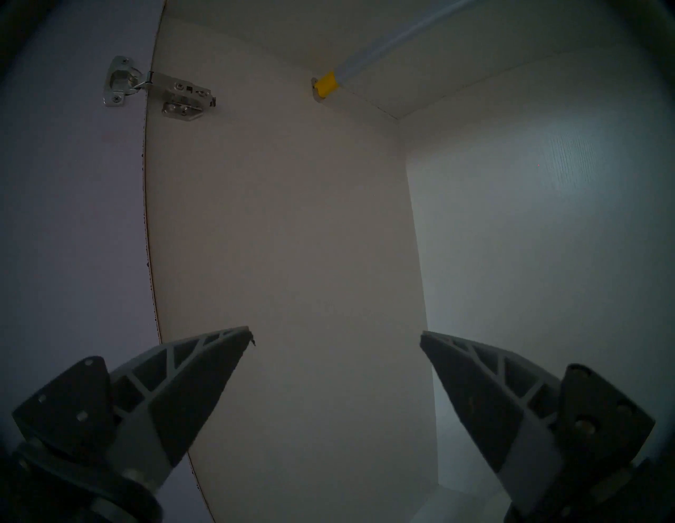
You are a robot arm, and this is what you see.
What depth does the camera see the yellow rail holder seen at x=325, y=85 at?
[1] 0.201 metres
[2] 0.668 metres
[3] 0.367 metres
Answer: [3]
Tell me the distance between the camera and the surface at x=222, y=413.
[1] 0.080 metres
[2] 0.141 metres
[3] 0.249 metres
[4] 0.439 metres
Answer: [3]
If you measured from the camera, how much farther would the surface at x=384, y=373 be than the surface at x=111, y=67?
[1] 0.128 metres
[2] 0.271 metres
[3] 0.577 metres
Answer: [2]
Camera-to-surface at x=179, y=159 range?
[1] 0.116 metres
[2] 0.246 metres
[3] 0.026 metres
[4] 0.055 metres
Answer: [2]
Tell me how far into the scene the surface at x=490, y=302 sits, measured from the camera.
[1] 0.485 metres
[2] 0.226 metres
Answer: [1]
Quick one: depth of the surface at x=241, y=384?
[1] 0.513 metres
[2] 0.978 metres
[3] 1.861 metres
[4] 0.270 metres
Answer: [4]
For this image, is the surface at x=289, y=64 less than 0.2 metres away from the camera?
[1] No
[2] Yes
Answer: [1]
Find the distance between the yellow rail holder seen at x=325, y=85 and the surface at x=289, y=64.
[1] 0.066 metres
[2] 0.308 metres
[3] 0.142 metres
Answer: [1]
